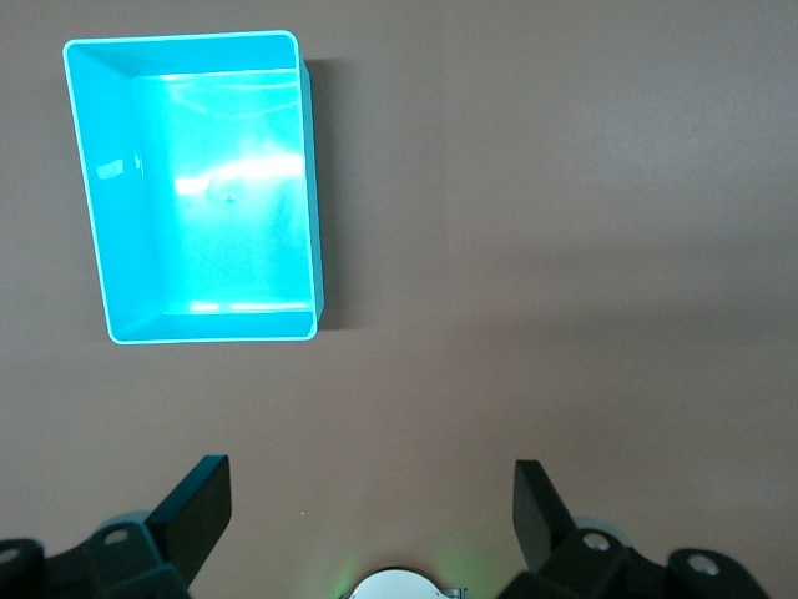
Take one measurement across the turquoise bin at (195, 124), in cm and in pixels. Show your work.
Physical size ~ 32.5 cm
Opposite edges: (184, 35), (204, 340)
Size in the image = sqrt((204 - 184)**2 + (340 - 35)**2) = 306 px
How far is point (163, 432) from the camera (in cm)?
68.2
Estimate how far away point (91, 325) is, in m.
0.651
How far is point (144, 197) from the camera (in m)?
0.613
